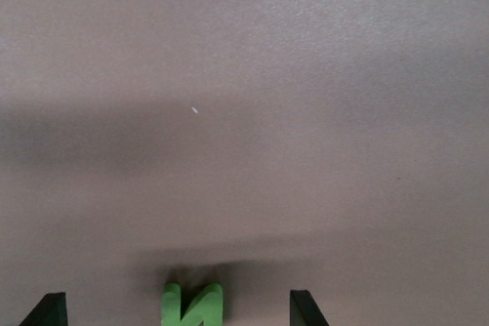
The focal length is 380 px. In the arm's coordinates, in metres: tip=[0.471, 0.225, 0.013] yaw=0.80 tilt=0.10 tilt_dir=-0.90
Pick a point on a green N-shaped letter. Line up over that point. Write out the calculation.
Green N-shaped letter: pixel (204, 310)
Going straight down, the gripper lands at: (181, 274)
Error right in the image ≈ 0.011 m
Error up in the image ≈ -0.013 m
Image right, in the arm's axes = (cos(yaw), sin(yaw)) = (cos(0.80), sin(0.80)) = (0.697, 0.717)
Image up, in the arm's axes = (-sin(yaw), cos(yaw)) = (-0.717, 0.697)
Move = error right * image right + error up * image up = 0.011 * (0.697, 0.717) + (-0.013) * (-0.717, 0.697) = (0.017, -0.001) m
Target = tip + move = (0.471, 0.225) + (0.017, -0.001) = (0.488, 0.224) m
Length of the move = sqrt(0.017^2 + (-0.001)^2) = 0.017 m
Lined up before moving (within 0.02 m)? 0.017 < 0.02, so yes
